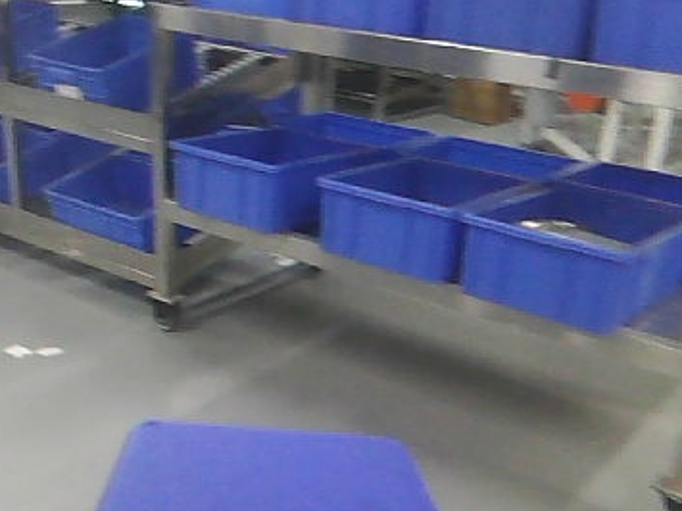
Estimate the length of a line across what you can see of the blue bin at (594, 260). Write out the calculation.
True span ≈ 44.5 cm
Endpoints: (470, 232), (681, 280)
Span in pixels = √((681 − 470)² + (280 − 232)²) = 216 px
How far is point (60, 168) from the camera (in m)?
3.152
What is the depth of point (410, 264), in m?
1.990
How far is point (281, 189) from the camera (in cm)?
219.2
